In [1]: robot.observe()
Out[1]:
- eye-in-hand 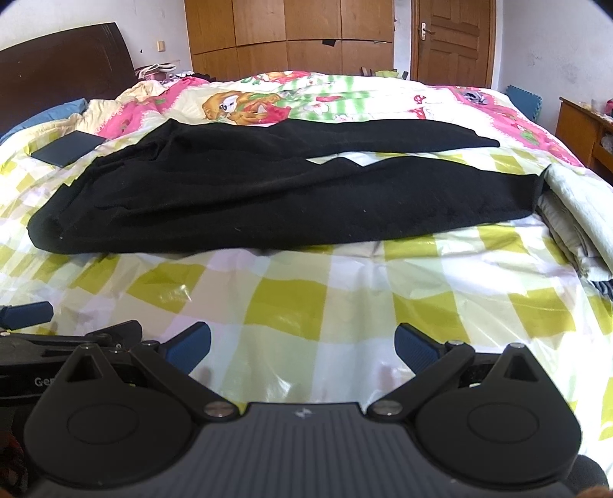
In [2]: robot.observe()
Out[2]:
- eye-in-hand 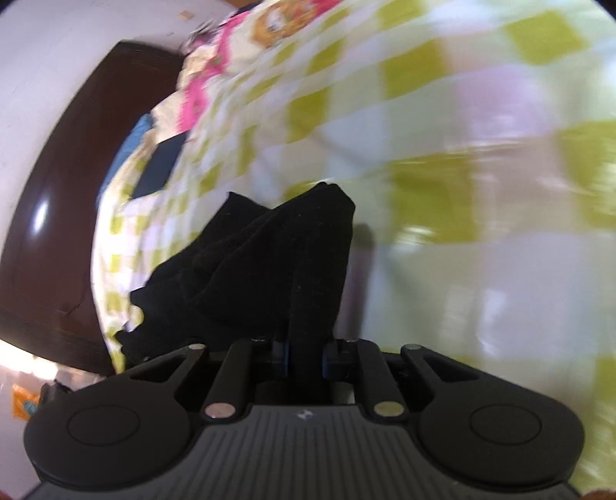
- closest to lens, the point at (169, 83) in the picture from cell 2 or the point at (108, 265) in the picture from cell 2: The point at (108, 265) in the picture from cell 2.
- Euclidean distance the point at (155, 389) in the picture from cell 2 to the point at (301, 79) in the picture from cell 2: 0.326 m.
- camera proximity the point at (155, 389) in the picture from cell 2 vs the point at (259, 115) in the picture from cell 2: The point at (155, 389) in the picture from cell 2.
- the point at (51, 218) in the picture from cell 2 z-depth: 0.769 m.
